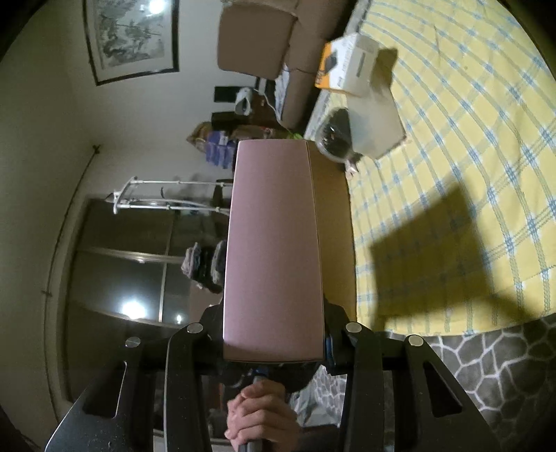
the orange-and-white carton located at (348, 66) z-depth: 0.220 m
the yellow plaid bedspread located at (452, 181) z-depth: 0.154 m
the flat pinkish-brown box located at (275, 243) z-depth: 0.096 m
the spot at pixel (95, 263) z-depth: 1.542 m
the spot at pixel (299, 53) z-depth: 0.775 m
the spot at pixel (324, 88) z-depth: 0.328 m
